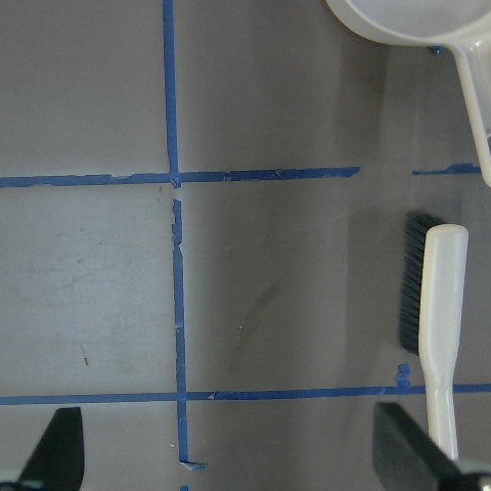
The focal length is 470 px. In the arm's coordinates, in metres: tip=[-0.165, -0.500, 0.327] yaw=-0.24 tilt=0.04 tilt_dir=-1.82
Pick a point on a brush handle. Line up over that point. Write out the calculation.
Brush handle: at (445, 250)
Where the gripper would land: (202, 252)
Gap right in the picture ≈ 0.223 m
Gap up in the picture ≈ 0.006 m
Picture right, in the arm's axes = (cos(yaw), sin(yaw)) = (cos(-0.24), sin(-0.24)) = (0.971, -0.238)
Picture up, in the arm's axes = (-sin(yaw), cos(yaw)) = (0.238, 0.971)
Move = gap right * picture right + gap up * picture up = 0.223 * (0.971, -0.238) + 0.006 * (0.238, 0.971) = (0.218, -0.047) m
New position = tip + move = (-0.165, -0.500) + (0.218, -0.047) = (0.053, -0.547) m
Length of the move = sqrt(0.218^2 + (-0.047)^2) = 0.223 m
Lined up already (within 0.02 m)? 0.223 >= 0.02, so no
